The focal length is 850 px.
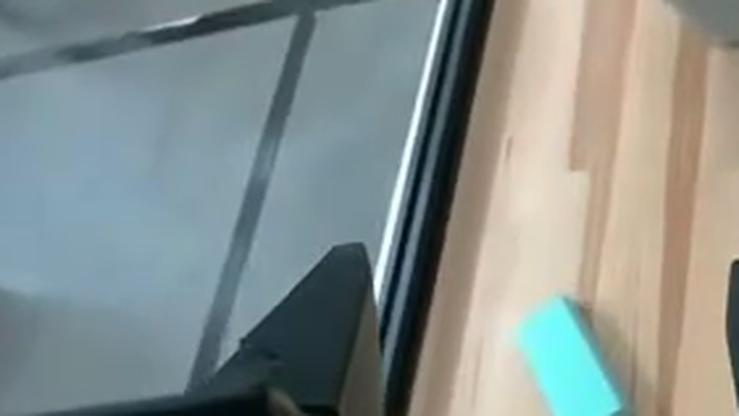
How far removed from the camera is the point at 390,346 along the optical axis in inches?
17.04

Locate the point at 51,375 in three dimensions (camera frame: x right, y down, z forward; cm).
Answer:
(-79.4, 42.4, 242.9)

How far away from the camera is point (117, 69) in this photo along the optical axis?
9.383ft

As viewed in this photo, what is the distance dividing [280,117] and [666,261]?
1.869m

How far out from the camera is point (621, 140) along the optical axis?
396mm

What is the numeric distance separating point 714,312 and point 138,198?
7.452 ft

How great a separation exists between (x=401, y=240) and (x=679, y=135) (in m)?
0.156

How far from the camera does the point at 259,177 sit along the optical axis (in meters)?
2.142

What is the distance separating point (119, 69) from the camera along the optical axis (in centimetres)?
284.7

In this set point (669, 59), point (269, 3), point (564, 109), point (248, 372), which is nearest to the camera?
point (248, 372)

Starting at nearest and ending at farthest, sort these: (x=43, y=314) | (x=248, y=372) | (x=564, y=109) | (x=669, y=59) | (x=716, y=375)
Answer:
(x=248, y=372) < (x=716, y=375) < (x=669, y=59) < (x=564, y=109) < (x=43, y=314)

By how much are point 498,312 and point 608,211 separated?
2.86 inches

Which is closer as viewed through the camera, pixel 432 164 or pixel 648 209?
pixel 648 209

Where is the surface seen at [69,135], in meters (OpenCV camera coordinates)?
(-0.914, -0.234, 2.903)

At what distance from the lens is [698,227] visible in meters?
0.352

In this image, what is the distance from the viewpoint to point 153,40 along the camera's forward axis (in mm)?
2780

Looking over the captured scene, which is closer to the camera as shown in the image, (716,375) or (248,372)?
(248,372)

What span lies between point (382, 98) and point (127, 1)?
1425 millimetres

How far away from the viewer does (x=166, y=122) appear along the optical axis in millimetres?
2530

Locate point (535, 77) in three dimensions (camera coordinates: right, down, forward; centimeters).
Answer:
(9.0, -7.0, 45.0)

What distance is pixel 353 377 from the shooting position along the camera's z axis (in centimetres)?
7.6

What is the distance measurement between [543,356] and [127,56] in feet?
8.779
